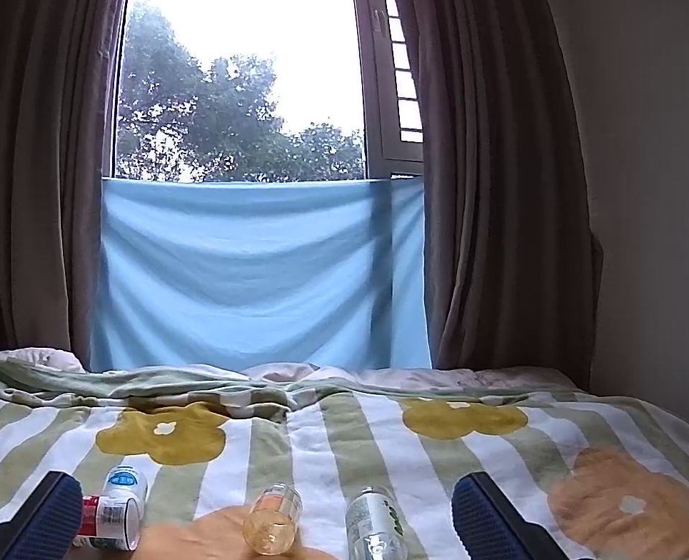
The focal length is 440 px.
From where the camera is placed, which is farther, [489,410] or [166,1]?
[166,1]

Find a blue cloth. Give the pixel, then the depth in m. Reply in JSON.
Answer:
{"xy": [258, 271], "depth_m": 1.316}

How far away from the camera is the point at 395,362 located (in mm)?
1418

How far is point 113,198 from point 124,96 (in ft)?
1.23

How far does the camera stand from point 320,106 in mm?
1395

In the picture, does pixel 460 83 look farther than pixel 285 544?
Yes

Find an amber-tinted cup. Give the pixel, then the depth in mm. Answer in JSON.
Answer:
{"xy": [273, 518], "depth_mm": 424}

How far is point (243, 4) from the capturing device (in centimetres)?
132.7

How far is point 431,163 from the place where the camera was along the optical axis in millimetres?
1273

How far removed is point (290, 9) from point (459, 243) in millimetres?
1003

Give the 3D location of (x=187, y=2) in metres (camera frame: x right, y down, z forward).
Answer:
(-0.497, -1.029, 1.282)

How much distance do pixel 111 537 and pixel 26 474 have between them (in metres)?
0.27

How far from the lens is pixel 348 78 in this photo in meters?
1.42

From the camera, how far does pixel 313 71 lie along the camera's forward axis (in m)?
1.39

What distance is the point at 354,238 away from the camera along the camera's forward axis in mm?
1397

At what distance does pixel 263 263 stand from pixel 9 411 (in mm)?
835

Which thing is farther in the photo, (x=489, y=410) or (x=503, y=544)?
(x=489, y=410)

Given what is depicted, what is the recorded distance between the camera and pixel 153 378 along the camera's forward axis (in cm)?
86.4

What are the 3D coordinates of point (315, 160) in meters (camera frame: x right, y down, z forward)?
(-0.085, -0.390, 1.394)
